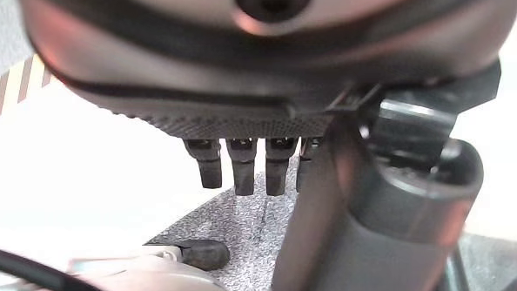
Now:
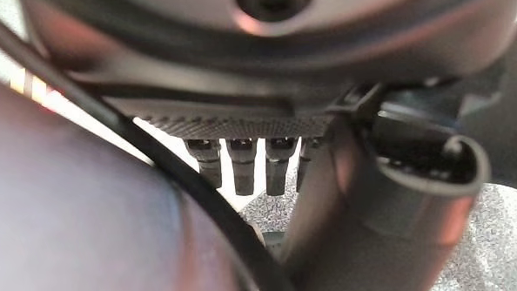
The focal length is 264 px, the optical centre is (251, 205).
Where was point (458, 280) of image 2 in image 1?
out of view
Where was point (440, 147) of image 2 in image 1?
on the gripper
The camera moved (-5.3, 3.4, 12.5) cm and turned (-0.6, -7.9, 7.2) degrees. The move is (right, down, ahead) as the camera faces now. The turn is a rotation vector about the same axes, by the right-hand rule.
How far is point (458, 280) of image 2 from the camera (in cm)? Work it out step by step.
In image 1: out of view, so can't triangulate
Estimated depth ≈ 49.4 cm
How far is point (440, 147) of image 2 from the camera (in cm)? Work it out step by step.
In image 1: it moves with the camera, so can't triangulate
Estimated depth ≈ 5.9 cm
